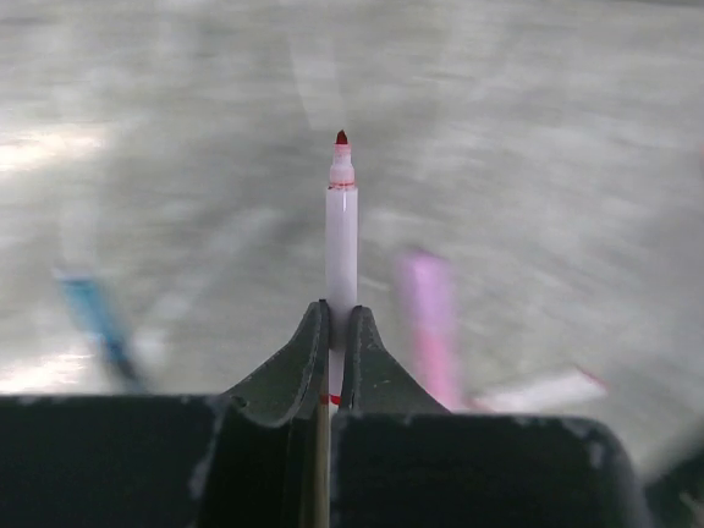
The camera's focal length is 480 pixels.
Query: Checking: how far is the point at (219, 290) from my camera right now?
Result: 24.2cm
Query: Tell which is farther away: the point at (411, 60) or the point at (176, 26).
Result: the point at (411, 60)
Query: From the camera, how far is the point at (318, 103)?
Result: 24.6cm
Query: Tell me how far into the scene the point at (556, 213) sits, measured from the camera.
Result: 32.6cm
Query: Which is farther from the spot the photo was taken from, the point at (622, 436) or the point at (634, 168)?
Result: the point at (622, 436)
